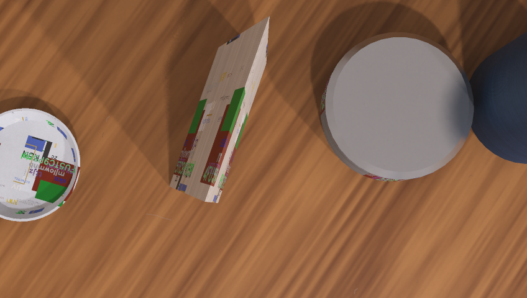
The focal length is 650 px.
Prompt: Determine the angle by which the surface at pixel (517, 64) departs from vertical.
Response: 0°

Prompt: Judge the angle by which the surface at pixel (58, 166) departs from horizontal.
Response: 0°

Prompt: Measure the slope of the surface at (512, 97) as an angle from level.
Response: 90°

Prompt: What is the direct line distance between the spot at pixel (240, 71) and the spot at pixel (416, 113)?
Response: 11cm

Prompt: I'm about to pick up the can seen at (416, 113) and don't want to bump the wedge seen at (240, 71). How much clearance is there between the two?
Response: 4cm

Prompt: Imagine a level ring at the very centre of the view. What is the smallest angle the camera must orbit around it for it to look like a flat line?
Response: 85°

